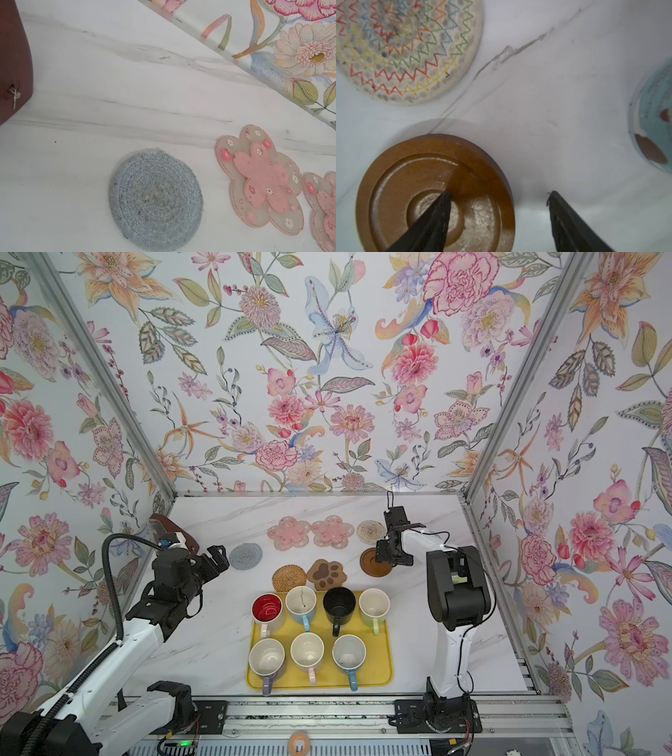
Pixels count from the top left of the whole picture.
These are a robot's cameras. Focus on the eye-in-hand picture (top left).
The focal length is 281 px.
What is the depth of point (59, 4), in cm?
37.8
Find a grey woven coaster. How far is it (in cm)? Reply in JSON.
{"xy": [156, 200], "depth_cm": 30.1}
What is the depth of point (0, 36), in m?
0.207
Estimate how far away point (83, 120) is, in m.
0.313
